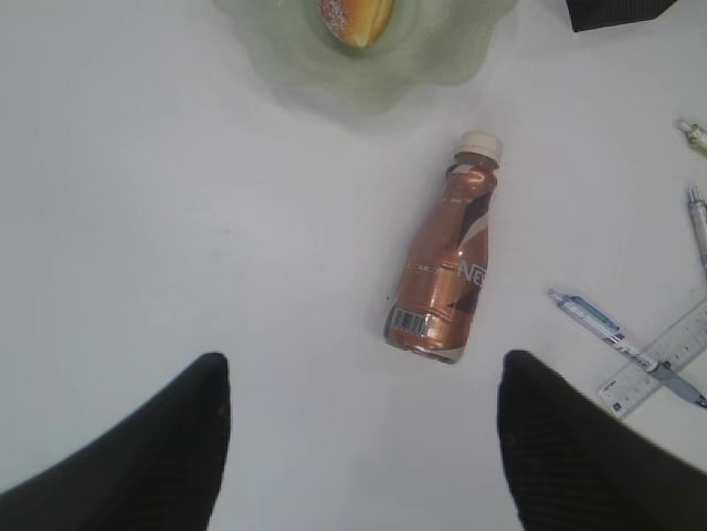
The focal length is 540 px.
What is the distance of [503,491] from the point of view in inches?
15.98

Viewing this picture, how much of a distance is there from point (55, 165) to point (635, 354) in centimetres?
46.0

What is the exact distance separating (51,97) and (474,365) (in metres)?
0.383

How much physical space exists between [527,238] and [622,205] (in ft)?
0.261

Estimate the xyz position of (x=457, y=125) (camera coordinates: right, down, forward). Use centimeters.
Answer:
(8.2, -9.6, 43.0)

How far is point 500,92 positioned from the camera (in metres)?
0.434

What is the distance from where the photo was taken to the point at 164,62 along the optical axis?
1.400ft

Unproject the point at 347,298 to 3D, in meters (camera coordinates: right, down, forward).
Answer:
(-0.005, 0.039, 0.415)

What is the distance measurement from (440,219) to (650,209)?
0.583ft

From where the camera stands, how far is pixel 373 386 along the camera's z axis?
1.343 feet

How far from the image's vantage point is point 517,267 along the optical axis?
0.421 m

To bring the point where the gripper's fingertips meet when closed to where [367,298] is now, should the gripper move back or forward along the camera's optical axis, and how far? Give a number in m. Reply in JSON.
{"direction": "forward", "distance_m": 0.295}

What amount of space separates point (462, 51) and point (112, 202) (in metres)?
0.297

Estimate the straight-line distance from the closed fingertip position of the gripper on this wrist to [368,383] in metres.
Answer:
0.298

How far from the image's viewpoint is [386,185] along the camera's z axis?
1.390 ft

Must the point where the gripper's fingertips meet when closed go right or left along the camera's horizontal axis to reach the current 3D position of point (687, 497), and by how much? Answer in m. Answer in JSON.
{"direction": "right", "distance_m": 0.039}

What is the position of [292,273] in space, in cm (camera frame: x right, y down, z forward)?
(-4.8, 2.0, 41.5)

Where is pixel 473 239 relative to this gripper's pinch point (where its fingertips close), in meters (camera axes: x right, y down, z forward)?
(0.079, -0.037, 0.250)

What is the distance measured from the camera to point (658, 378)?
41.1cm

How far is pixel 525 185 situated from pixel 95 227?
0.331 meters

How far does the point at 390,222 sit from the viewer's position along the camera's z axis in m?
0.421

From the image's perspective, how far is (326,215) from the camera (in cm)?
42.0
